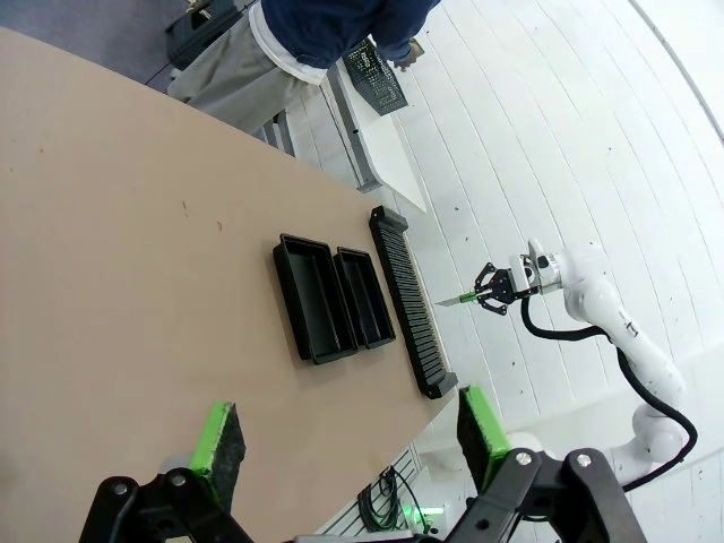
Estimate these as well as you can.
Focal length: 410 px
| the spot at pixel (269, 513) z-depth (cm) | 39.1 |
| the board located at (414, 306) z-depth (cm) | 101.7 |
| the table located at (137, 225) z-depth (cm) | 37.5 |
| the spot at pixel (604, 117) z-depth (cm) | 171.2 |
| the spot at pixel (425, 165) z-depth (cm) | 217.9 |
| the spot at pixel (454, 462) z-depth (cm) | 202.0 |
